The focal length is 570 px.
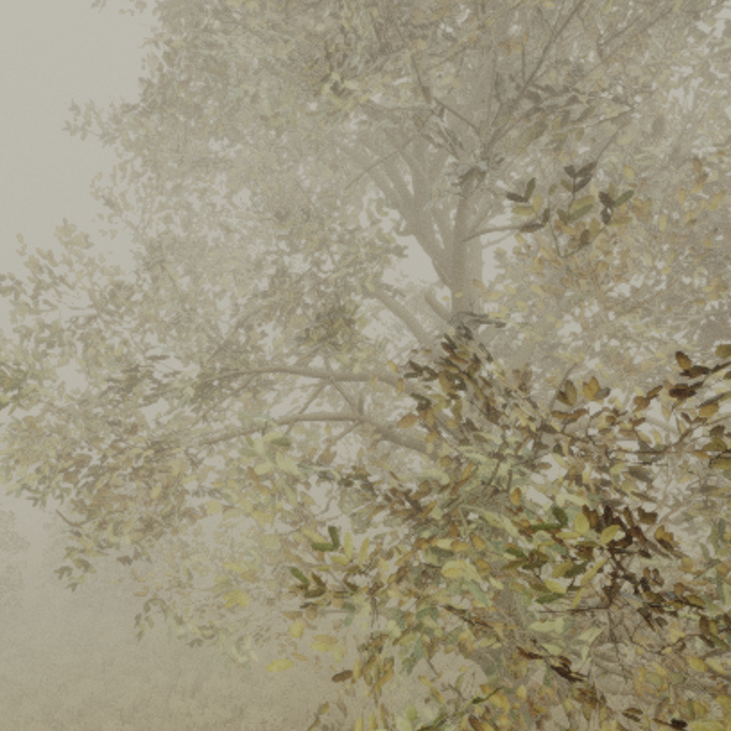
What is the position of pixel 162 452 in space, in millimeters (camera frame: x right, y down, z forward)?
(-2416, 1010, 6495)

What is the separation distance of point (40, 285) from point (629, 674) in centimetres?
733

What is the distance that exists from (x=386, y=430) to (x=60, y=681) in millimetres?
11492

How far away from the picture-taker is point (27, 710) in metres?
11.2

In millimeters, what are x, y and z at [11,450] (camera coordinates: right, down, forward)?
(-3833, 916, 5735)

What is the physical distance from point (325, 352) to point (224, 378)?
134cm

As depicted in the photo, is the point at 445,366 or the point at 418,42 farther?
the point at 418,42

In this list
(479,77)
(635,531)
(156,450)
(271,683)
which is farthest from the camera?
(271,683)

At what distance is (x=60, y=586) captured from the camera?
18068mm

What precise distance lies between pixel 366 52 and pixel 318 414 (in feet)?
12.7

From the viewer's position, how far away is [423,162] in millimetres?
7915

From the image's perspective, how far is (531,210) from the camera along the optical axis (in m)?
4.22

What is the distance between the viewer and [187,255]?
31.9ft

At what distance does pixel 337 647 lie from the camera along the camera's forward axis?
2.91 m

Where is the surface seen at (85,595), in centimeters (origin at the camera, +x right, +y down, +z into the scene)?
(-925, 752, 1794)

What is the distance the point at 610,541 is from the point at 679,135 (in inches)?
263

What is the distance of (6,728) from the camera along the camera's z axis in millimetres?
10668

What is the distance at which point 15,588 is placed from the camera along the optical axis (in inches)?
612

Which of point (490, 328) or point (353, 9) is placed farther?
point (490, 328)

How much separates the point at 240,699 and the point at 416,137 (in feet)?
37.1

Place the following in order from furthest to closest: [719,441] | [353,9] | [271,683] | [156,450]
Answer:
[271,683]
[156,450]
[353,9]
[719,441]

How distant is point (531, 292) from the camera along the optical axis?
8.82m

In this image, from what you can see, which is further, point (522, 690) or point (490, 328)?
point (490, 328)
